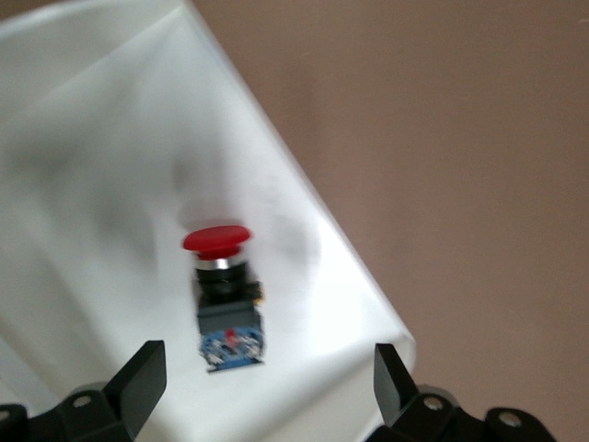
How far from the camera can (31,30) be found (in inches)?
9.41

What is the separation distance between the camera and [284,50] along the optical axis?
13.59 inches

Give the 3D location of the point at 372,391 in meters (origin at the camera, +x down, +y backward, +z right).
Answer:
(0.155, -0.324, 0.069)

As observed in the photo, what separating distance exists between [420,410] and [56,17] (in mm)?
316

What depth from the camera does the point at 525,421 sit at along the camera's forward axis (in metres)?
0.09

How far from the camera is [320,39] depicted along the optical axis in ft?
1.14

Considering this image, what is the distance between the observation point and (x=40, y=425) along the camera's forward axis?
0.10 metres

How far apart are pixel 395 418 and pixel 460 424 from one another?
22mm

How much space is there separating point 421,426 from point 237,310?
0.23m

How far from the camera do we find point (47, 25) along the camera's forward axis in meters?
0.25

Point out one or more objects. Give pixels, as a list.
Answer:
- red button [217, 242]

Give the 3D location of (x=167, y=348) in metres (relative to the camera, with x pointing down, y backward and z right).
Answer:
(0.124, -0.349, -0.127)

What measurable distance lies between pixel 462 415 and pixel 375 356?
0.04m

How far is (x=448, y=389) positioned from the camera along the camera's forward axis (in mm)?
410

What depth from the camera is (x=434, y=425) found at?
95 mm
